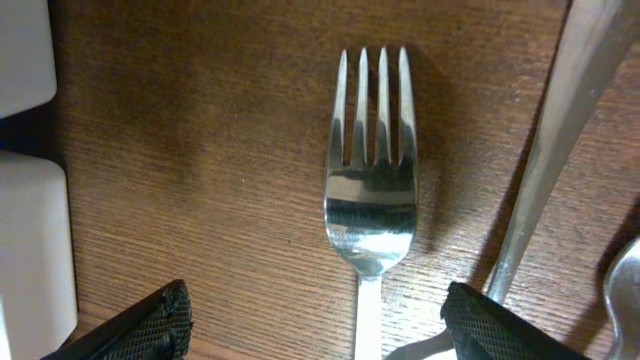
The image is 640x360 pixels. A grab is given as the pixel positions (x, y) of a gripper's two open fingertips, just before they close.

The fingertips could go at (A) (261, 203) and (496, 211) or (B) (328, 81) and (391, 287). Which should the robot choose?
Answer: A

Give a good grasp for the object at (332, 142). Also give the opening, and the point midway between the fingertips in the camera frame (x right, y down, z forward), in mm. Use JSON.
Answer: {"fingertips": [[295, 187], [454, 181]], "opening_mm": 50, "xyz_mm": [17, 2, 104]}

